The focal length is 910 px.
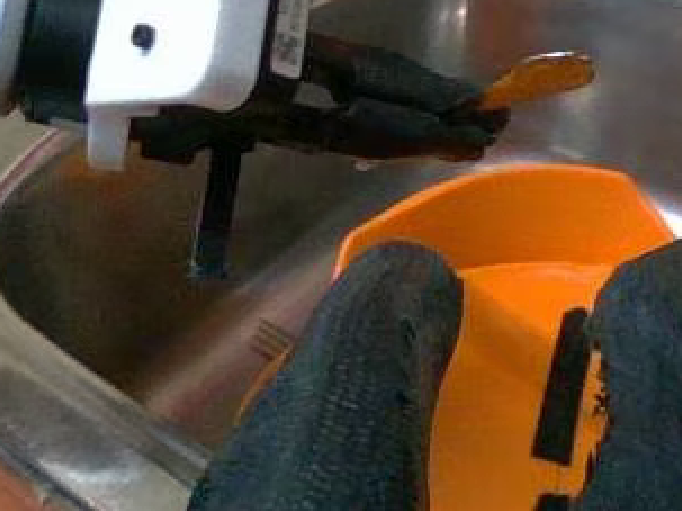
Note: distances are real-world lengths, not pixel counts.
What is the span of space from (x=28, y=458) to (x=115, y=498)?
1.17 inches

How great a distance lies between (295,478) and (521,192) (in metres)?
0.40

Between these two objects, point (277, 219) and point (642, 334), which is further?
point (277, 219)

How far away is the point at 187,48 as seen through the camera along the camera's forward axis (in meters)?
0.19

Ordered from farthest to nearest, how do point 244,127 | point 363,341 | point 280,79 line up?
1. point 244,127
2. point 280,79
3. point 363,341

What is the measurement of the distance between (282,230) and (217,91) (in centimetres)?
31.8

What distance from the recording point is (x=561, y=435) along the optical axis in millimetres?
389

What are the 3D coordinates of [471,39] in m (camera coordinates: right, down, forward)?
(0.077, -0.128, 0.522)

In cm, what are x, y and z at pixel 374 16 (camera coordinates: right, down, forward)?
(1.9, -13.5, 50.0)

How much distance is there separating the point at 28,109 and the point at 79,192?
14.1cm

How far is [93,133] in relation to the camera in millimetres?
226

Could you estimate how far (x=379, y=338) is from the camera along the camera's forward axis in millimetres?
78

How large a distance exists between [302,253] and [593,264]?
162 mm

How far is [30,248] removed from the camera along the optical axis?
14.19 inches

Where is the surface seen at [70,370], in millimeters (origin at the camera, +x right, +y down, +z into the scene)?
(-77, 33, 276)

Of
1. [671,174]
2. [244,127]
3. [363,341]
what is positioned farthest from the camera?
[671,174]

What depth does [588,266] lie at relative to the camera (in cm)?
44.0

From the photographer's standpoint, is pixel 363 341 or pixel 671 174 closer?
pixel 363 341

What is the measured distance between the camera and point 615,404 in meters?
0.09

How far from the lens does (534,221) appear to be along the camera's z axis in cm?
44.5

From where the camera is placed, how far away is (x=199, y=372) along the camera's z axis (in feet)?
1.47

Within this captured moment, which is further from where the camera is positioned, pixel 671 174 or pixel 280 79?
pixel 671 174

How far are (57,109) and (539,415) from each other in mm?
247
